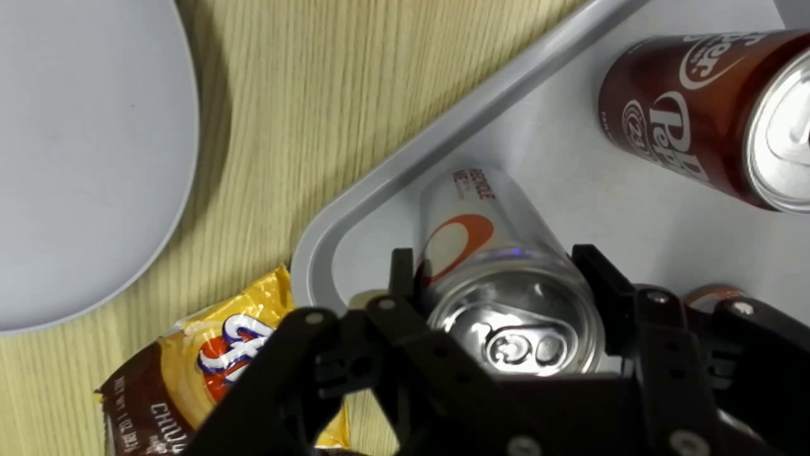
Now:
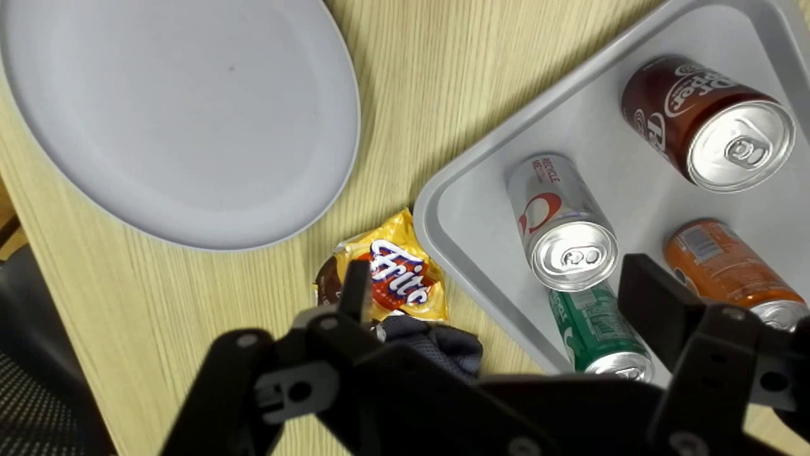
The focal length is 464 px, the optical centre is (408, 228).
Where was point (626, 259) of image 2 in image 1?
on the gripper
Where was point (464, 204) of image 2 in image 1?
[373, 261]
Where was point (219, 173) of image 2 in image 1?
out of view
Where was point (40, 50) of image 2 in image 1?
out of view
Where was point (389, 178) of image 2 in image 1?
[257, 217]
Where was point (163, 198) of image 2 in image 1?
out of view
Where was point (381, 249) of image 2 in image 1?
[240, 331]
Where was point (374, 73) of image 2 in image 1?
[227, 47]
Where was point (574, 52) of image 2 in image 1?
[528, 28]
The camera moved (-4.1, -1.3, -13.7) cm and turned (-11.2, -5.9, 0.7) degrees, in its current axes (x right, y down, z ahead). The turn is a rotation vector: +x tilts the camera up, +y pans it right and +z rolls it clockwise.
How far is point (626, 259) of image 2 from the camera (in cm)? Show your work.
Match in image 1: it moves with the camera, so can't triangulate
Estimated depth ≈ 15.8 cm
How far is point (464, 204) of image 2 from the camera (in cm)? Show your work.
Match in image 1: (373, 261)
Lens distortion: small
Corrected for the turn = (373, 261) rotated by (11.2, 5.9, -0.7) degrees = (421, 170)
Shift in x = 421 - 464 = -43 px
Pixels from centre = 421 - 408 = 13 px
Depth = (focal length · move right - pixels from centre · move ahead) / shift = (464 · (-4.1) - 13 · (-13.7)) / (-43) = (-1902.4 - (-178.1)) / (-43) = -1724.3 / (-43) = 40.1 cm
